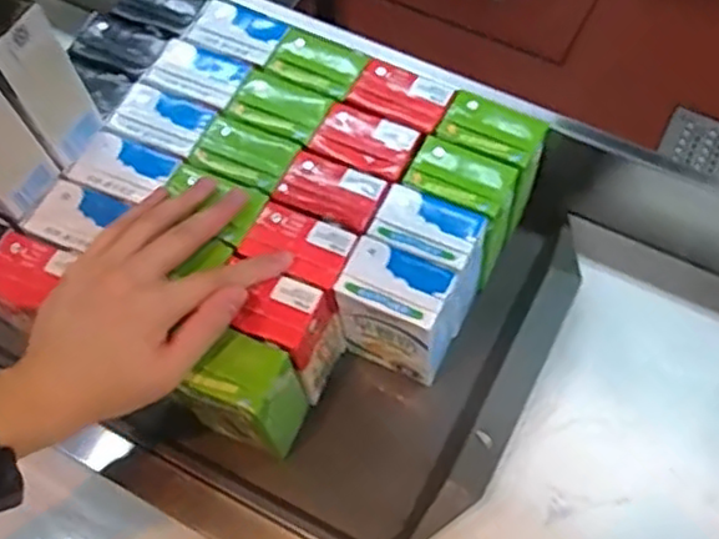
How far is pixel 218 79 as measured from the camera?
521 millimetres

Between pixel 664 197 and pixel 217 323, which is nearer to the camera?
pixel 217 323

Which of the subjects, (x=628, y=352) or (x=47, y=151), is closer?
(x=47, y=151)

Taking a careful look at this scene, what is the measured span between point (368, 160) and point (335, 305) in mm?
93

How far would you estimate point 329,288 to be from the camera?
1.489 ft

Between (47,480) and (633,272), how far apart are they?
477 mm

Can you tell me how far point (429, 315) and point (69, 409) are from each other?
0.198 metres

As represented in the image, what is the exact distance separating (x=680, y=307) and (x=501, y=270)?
129 mm

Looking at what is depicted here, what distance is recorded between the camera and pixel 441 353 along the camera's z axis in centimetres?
52.2

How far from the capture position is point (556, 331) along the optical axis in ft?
1.669

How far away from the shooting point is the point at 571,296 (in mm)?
518

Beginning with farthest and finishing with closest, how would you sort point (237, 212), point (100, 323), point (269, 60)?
1. point (269, 60)
2. point (237, 212)
3. point (100, 323)

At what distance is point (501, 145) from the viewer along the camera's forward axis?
19.22 inches

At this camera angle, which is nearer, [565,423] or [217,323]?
[217,323]

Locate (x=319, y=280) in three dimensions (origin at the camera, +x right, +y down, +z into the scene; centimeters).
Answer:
(-2.3, 0.6, 45.8)

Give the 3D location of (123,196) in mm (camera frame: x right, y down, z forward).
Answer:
(-145, -45, 489)

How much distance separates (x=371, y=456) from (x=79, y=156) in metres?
0.266

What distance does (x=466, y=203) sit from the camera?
18.61 inches

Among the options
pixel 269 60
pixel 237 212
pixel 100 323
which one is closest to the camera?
pixel 100 323

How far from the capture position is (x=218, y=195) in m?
0.474

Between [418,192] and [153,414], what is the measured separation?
235 millimetres

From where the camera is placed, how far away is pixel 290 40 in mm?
532

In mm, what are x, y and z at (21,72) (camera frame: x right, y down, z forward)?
(-182, -106, 432)
